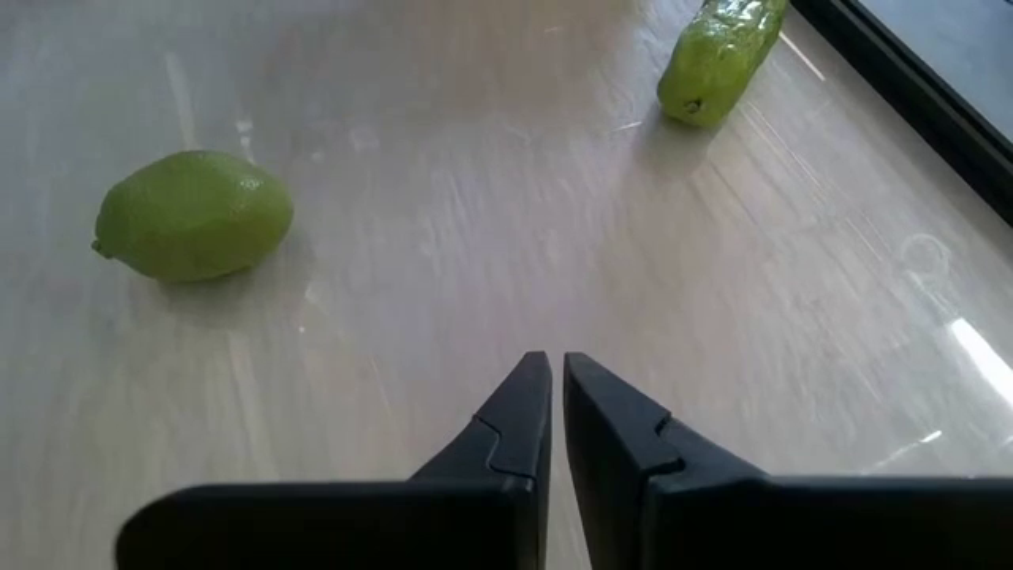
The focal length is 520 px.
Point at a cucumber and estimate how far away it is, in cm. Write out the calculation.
Location: (730, 34)
Edge pixels: (683, 30), (753, 74)
Size in pixels = √((753 - 683)² + (74 - 30)²) = 83 px
Physical size ≈ 4.0 cm
Distance = focal length · physical size / size in pixels = 520 · 4.0 / 83 = 25.1 cm
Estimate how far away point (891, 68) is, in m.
0.29
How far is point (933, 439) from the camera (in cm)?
20.4
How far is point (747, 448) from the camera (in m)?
0.19
